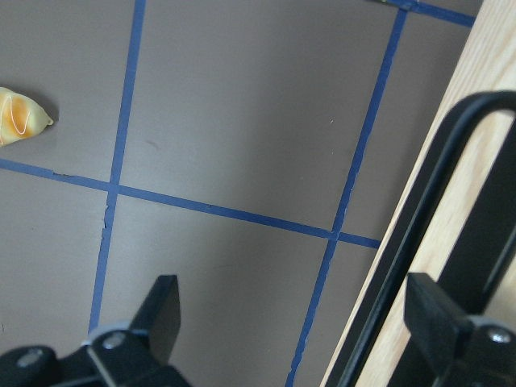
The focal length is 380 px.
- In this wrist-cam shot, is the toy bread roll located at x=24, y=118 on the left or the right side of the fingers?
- Left
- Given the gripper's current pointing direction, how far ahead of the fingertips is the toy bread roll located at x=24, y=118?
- Roughly 0.20m
